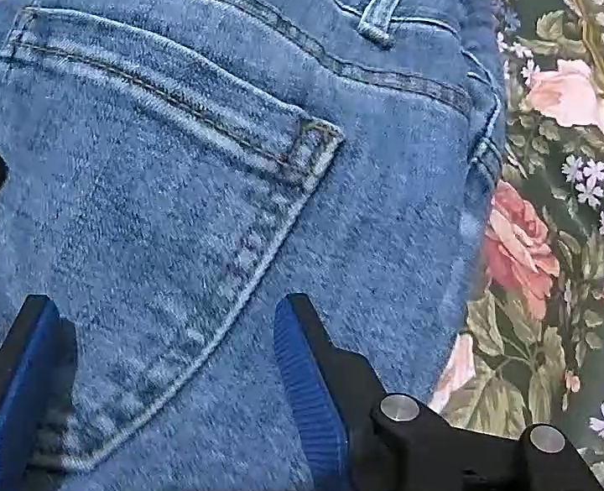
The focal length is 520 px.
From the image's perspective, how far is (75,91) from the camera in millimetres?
136

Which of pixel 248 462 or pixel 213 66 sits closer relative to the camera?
pixel 248 462

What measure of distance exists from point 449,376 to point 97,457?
9.3 centimetres

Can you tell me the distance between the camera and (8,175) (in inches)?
5.29

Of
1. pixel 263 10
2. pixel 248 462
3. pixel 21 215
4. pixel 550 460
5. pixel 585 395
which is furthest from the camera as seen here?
pixel 585 395

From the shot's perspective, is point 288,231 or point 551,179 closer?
point 288,231

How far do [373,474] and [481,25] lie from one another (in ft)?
0.629

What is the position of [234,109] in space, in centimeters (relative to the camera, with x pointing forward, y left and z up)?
(13.6, 1.8, 3.7)

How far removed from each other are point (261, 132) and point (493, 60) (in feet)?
0.391

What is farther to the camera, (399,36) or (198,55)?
(399,36)

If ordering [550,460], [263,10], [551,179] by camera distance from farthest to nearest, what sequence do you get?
[551,179], [263,10], [550,460]

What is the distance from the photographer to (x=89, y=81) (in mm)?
136

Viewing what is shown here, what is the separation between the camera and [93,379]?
115mm

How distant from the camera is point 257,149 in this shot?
0.442ft

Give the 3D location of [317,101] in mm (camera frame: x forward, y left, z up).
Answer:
(144, -5, 40)

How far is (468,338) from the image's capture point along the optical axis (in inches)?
5.90

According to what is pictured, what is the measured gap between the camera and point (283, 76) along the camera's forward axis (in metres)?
0.143

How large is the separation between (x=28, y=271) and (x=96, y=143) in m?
0.041

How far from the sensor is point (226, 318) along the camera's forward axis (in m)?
0.124

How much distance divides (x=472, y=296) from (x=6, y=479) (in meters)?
0.138

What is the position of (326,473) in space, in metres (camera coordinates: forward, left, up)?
(0.079, -0.006, -0.037)

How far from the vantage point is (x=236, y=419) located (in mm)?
114

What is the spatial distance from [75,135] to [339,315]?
0.087 metres
